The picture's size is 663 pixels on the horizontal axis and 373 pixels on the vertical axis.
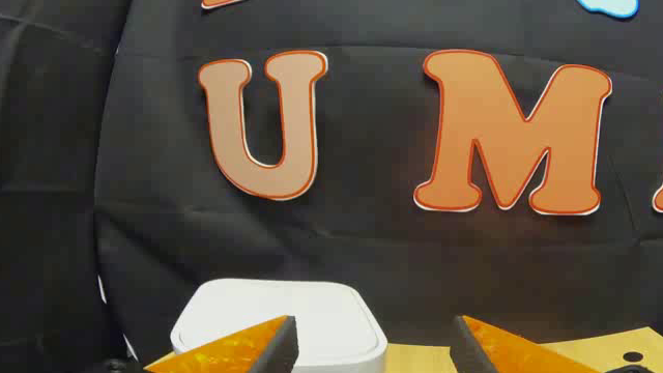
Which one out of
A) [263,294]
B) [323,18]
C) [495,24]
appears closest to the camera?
[263,294]

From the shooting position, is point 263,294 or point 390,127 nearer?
point 263,294

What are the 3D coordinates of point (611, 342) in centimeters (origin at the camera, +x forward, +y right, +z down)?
(51.3, 66.6, 46.8)

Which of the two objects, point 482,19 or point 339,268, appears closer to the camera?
point 482,19

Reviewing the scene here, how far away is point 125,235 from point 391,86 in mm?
775

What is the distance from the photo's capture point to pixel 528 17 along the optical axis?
0.48 m

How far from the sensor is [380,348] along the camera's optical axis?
293 millimetres

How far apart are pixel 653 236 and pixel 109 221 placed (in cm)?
131.8

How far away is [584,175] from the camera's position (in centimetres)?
48.4

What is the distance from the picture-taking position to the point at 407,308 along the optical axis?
658 mm

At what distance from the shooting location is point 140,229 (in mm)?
751

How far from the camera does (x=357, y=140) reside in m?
0.60

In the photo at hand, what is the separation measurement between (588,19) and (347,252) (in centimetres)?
74.5

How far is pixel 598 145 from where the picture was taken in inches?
18.59

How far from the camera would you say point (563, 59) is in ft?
1.54

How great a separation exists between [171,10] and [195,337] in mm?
820

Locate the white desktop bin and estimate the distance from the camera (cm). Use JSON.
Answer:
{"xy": [309, 368], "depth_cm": 26.5}

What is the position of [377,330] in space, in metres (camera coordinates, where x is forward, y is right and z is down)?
(0.334, 0.046, 0.181)
